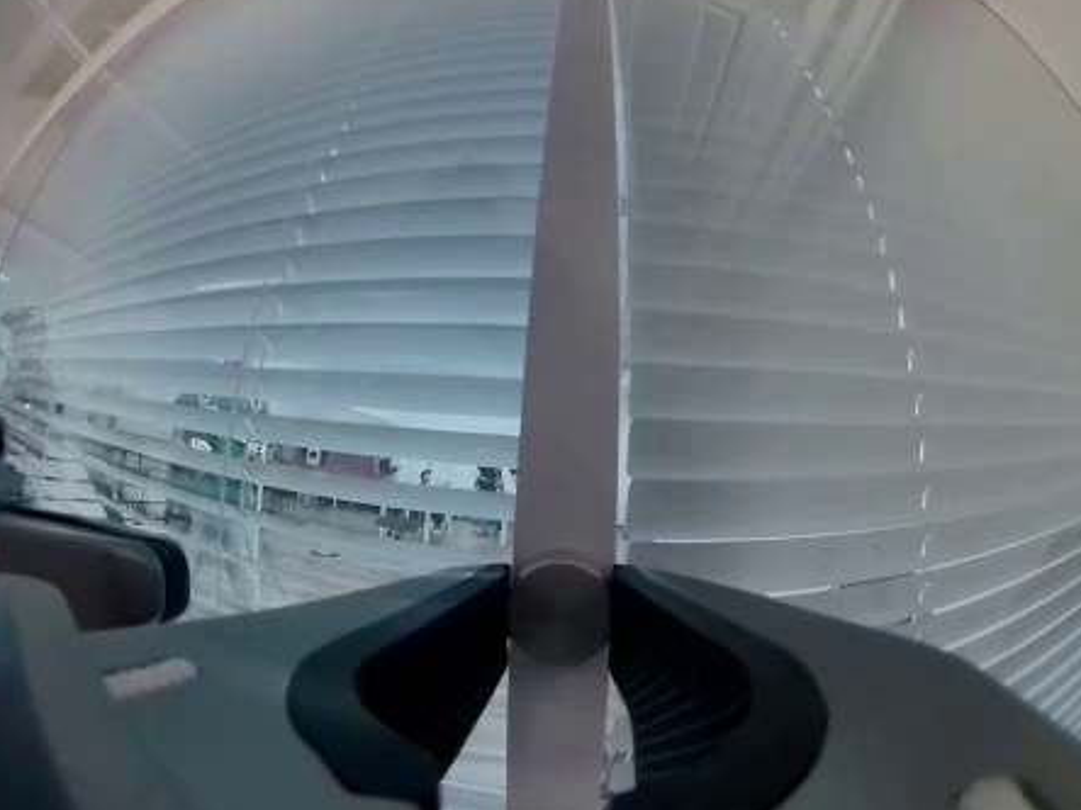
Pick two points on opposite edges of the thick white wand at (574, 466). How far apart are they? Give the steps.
Physical size ≈ 2.8 cm
Endpoints: (519, 464), (616, 468)
Size in the image = sqrt((616 - 519)^2 + (468 - 464)^2) = 97 px
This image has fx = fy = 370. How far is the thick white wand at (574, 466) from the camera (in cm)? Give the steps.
Distance from the camera = focal length * physical size / size in the image = 370 * 2.8 / 97 = 10.7 cm
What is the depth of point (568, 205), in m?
0.121
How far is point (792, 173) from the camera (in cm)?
17.5
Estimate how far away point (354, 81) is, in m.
0.214
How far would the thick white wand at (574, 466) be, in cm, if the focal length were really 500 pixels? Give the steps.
Distance from the camera = focal length * physical size / size in the image = 500 * 2.8 / 97 = 14.4 cm
